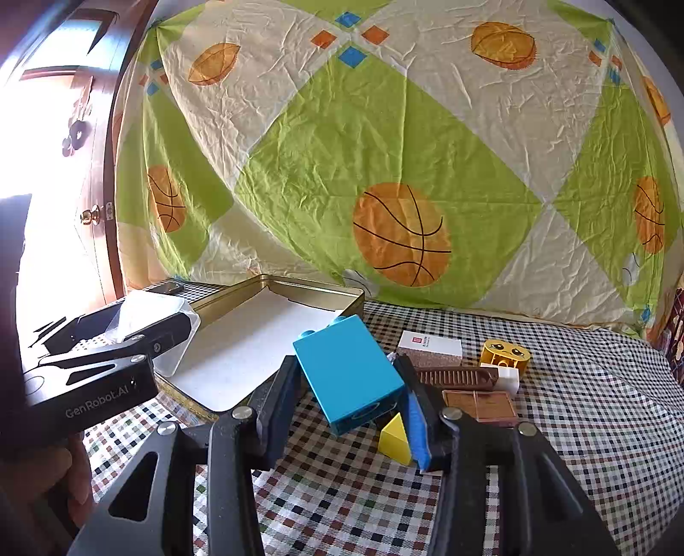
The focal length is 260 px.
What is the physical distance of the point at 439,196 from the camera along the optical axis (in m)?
0.355

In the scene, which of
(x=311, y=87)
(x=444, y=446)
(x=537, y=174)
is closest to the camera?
(x=444, y=446)

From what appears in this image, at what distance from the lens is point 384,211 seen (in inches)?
15.08

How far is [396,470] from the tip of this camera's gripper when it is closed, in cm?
11.1

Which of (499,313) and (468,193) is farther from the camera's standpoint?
(499,313)

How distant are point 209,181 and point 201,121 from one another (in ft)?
0.443

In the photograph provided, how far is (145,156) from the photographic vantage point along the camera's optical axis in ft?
1.424

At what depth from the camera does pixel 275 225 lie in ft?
1.466

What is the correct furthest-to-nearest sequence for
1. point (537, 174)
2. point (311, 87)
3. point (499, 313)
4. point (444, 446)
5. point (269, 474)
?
1. point (499, 313)
2. point (311, 87)
3. point (537, 174)
4. point (269, 474)
5. point (444, 446)

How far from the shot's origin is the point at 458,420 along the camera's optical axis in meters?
0.072

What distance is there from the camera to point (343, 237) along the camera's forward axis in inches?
16.16

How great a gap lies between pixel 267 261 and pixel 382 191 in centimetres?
25.6

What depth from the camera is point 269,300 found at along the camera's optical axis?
44.1 cm

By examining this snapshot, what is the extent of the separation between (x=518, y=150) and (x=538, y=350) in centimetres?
30.7

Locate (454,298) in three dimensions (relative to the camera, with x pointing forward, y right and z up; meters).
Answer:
(0.406, 0.179, -0.007)

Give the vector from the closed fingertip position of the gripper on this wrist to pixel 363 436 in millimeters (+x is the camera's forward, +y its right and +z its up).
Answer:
(70, 14, -84)

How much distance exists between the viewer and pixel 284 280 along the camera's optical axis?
45.3cm

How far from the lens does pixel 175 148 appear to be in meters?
0.430

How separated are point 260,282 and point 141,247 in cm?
44.1

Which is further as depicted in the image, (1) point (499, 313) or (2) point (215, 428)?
(1) point (499, 313)

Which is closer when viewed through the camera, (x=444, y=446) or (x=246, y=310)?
(x=444, y=446)

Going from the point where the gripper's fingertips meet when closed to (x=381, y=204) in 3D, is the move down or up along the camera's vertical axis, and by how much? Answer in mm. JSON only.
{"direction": "up", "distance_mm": 172}

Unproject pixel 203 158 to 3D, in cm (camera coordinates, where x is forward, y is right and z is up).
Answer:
(44.3, -30.0, 28.7)

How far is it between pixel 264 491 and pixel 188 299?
43.0 centimetres

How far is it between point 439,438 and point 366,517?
0.389 feet

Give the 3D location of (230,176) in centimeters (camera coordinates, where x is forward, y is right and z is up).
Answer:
(42.9, -21.8, 22.3)

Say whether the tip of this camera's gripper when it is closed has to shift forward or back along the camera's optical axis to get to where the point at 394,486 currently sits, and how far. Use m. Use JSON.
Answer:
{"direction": "forward", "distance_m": 0.022}
